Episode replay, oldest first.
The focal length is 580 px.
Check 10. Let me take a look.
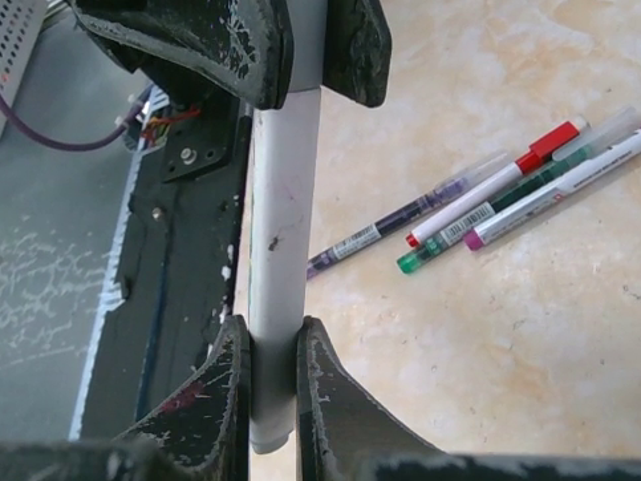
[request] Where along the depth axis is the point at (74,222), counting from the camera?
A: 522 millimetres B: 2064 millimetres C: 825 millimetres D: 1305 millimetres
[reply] A
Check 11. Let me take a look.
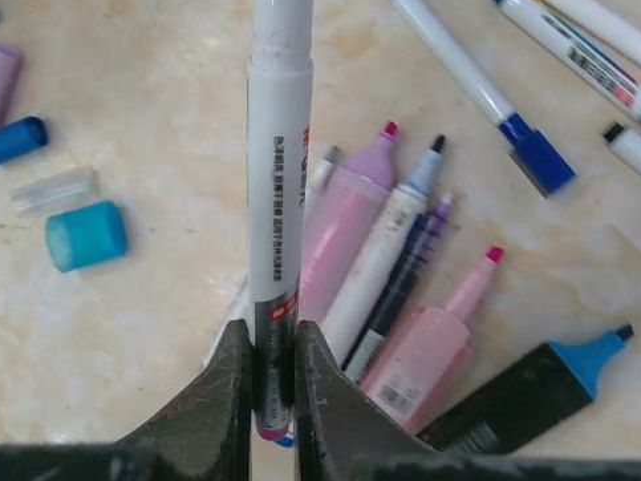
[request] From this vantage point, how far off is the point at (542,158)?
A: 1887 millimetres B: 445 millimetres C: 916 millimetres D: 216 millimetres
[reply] D
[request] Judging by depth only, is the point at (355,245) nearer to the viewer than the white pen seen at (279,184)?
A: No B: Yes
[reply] A
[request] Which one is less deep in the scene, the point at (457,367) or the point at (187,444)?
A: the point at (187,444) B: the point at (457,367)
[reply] A
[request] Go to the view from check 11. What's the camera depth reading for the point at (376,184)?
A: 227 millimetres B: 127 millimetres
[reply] A
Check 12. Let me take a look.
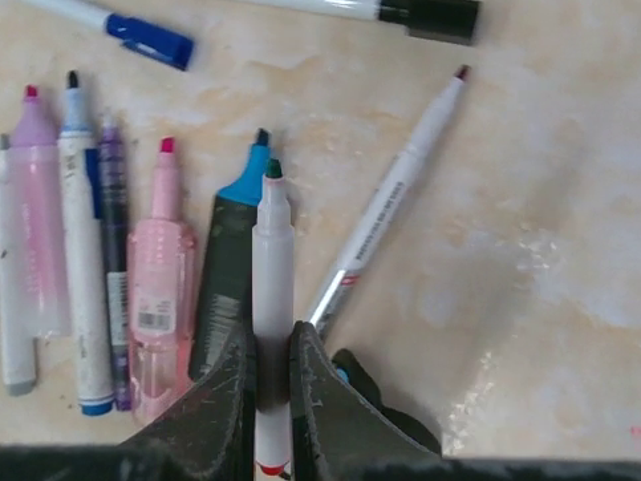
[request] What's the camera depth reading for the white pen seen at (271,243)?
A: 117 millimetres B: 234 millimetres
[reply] A
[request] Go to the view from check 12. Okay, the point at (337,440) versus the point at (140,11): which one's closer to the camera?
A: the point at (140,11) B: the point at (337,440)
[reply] B
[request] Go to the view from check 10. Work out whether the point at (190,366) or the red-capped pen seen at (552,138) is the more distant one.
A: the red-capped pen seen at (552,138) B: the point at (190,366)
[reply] B
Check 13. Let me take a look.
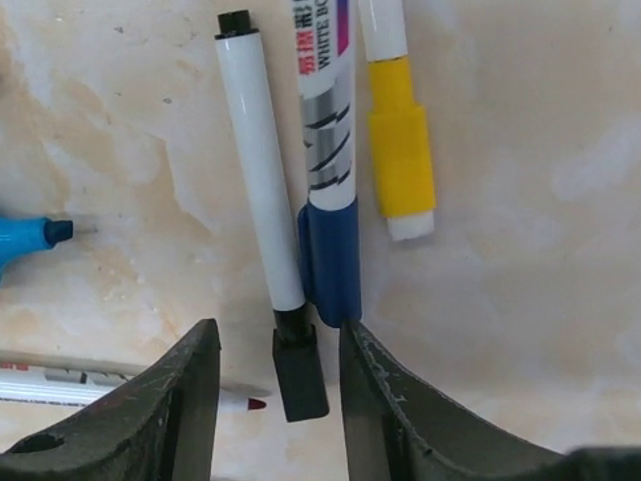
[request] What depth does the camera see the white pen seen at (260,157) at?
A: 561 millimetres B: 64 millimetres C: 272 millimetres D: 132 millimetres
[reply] D
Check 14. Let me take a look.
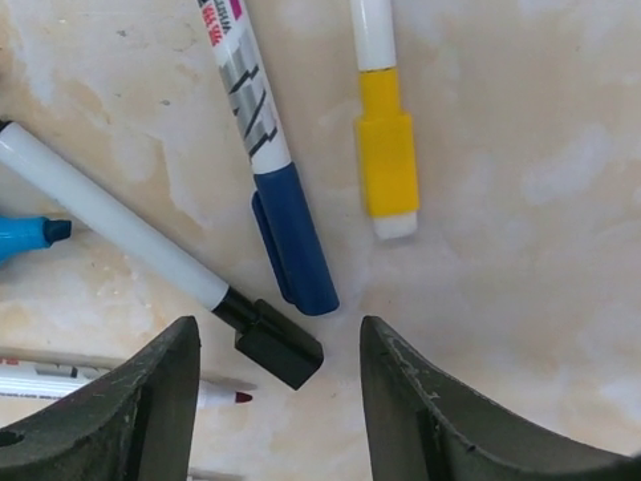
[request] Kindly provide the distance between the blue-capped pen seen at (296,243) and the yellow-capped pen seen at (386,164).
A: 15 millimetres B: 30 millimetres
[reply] B
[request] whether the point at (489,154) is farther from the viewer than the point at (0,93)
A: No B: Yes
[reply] B
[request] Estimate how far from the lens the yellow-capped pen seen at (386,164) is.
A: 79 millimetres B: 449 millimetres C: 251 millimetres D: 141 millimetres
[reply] D
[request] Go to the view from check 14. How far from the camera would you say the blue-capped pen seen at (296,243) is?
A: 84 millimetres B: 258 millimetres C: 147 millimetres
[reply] C
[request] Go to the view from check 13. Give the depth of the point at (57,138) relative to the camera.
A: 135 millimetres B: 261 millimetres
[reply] A
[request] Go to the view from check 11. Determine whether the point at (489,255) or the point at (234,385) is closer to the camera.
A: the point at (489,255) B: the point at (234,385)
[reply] B
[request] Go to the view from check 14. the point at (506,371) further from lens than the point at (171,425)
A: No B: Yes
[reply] B
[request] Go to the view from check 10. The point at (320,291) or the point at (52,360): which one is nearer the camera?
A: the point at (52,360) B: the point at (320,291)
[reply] B
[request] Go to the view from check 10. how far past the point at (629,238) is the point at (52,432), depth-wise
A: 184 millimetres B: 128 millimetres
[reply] B
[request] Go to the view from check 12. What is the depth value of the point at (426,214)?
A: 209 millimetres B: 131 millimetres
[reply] A
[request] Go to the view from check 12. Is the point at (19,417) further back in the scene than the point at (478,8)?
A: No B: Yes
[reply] B
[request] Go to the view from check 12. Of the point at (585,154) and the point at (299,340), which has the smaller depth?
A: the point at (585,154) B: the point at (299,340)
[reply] B
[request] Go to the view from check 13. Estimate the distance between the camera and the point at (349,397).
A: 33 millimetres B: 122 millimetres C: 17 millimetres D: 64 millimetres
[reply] B
